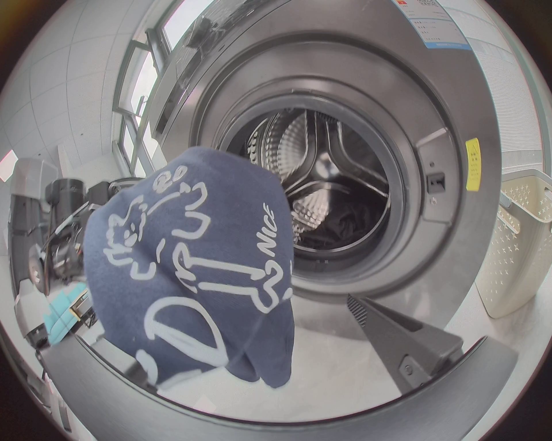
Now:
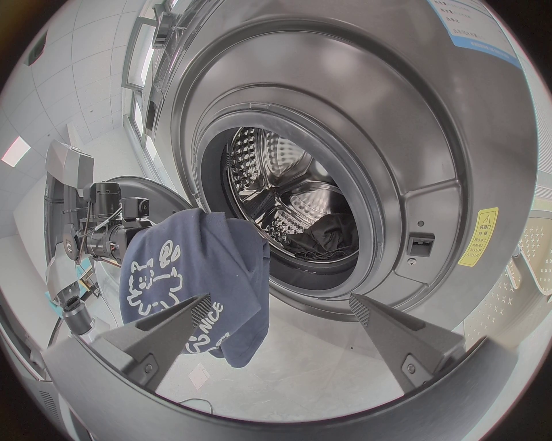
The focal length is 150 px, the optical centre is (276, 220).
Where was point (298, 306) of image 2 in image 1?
[325, 300]
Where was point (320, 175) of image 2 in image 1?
[321, 178]
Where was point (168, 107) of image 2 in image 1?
[191, 103]
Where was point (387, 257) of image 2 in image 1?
[414, 201]
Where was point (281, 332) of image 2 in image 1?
[301, 343]
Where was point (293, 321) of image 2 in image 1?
[314, 327]
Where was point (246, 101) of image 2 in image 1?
[285, 88]
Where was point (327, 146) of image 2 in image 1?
[356, 115]
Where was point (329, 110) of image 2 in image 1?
[355, 91]
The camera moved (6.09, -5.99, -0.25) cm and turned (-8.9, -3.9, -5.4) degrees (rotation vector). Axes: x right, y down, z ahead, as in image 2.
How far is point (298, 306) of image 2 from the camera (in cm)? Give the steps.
In image 1: (325, 300)
Lens distortion: too large to triangulate
Estimated depth ≈ 31.5 cm
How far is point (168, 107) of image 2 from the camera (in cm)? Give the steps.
In image 1: (191, 103)
Lens distortion: too large to triangulate
Estimated depth ≈ 17.2 cm
